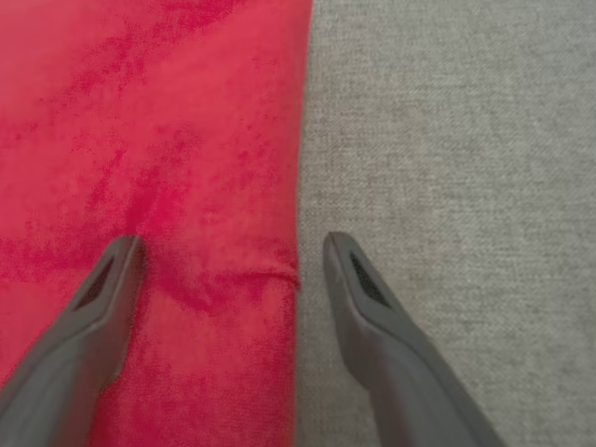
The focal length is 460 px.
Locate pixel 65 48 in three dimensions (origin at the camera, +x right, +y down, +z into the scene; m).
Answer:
(-0.062, -0.047, 0.116)

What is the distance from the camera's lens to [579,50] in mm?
135

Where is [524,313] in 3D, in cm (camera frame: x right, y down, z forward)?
(4.8, 1.9, 10.1)

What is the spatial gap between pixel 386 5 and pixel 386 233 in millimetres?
81

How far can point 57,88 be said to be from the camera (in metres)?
0.113

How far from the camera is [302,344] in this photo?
0.100 meters

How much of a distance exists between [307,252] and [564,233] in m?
0.058

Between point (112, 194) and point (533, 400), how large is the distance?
3.95 inches

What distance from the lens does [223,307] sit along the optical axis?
0.095 m

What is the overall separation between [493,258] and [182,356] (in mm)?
72

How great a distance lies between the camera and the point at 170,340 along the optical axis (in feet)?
0.304

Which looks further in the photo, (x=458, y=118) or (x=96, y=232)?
(x=458, y=118)

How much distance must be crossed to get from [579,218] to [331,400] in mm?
70

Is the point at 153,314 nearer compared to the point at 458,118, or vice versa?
the point at 153,314

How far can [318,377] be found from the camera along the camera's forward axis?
0.097 meters

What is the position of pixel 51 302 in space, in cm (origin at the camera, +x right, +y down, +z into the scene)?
(-5.4, 1.7, 9.5)

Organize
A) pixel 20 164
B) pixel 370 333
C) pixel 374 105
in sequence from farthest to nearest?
pixel 374 105
pixel 20 164
pixel 370 333

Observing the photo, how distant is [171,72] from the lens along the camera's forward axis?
0.378ft

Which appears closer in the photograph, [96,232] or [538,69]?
[96,232]

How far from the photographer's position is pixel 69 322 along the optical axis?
3.07 inches

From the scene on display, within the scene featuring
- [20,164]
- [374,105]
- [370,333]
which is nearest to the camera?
[370,333]

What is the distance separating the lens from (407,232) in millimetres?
111

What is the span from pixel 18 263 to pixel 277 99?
7.3 centimetres
